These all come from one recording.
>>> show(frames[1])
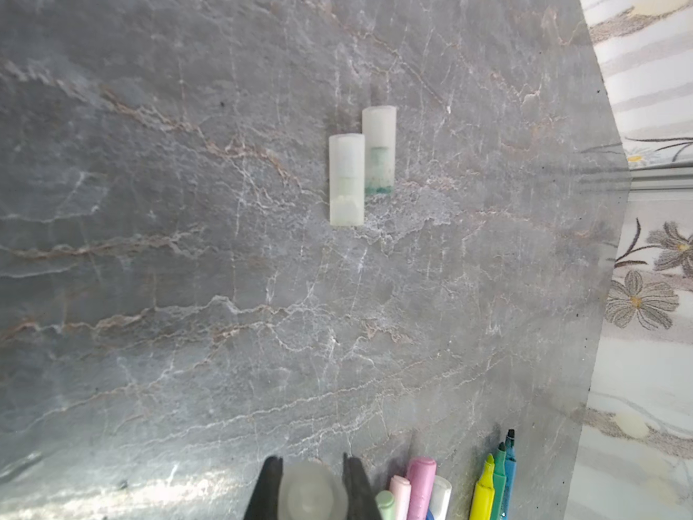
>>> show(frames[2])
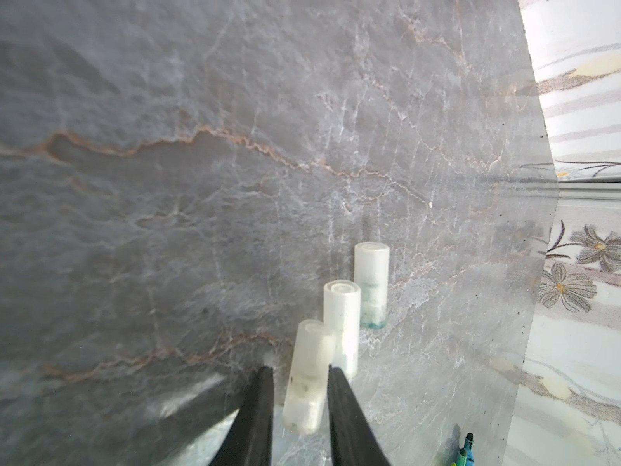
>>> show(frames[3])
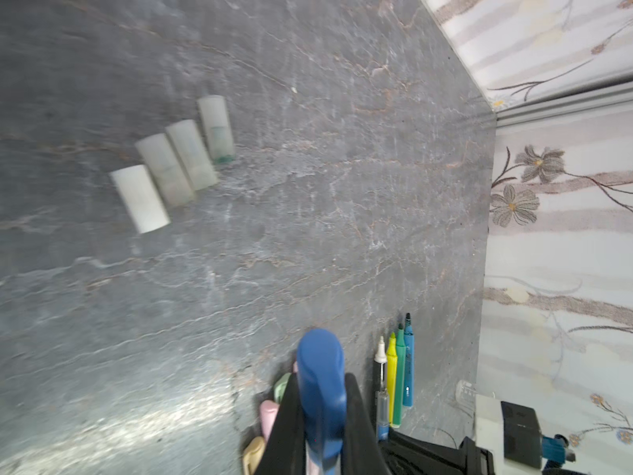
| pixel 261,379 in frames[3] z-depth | 21 centimetres |
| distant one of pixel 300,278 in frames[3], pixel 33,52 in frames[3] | pixel 300,278 in frames[3] |
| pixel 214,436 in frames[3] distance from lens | 19 centimetres |
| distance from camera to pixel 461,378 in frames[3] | 53 centimetres |
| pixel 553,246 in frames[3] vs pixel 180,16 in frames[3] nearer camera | pixel 180,16 in frames[3] |
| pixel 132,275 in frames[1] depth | 10 centimetres |
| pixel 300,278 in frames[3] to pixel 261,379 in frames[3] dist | 8 centimetres |
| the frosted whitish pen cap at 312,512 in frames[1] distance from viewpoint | 7 centimetres |
